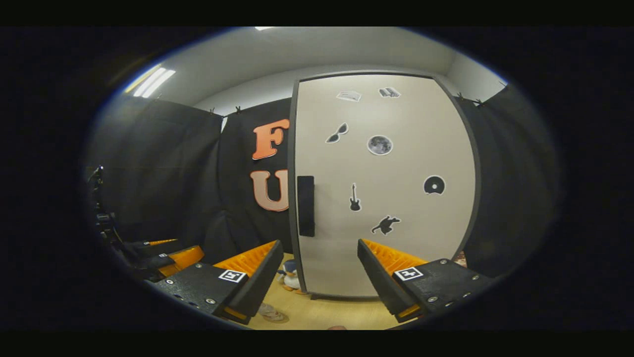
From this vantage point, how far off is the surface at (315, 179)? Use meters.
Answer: Estimated at 0.268 meters.
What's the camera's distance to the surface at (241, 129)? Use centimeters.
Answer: Looks like 80.6 centimeters.
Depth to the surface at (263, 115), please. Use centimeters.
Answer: Around 82.0 centimeters.
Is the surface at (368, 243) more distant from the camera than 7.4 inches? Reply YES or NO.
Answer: NO.
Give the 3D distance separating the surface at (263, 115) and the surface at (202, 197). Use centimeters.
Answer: Somewhere around 65.0 centimeters.
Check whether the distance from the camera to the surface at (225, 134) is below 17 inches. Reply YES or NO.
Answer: NO.
